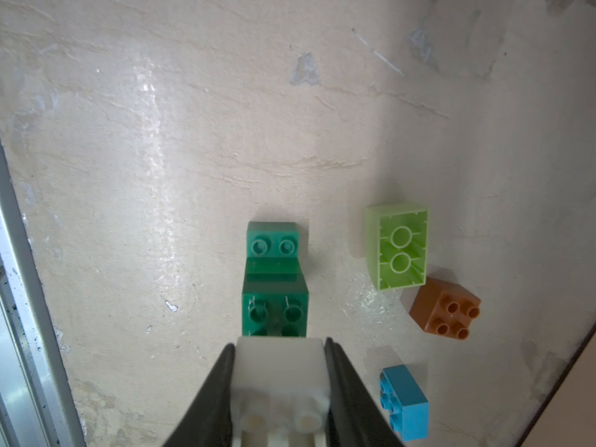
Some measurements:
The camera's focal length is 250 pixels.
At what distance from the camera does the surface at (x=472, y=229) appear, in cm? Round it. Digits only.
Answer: 19
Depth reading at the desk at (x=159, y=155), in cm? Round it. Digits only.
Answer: 14
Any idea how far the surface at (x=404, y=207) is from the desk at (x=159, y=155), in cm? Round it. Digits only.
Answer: 15
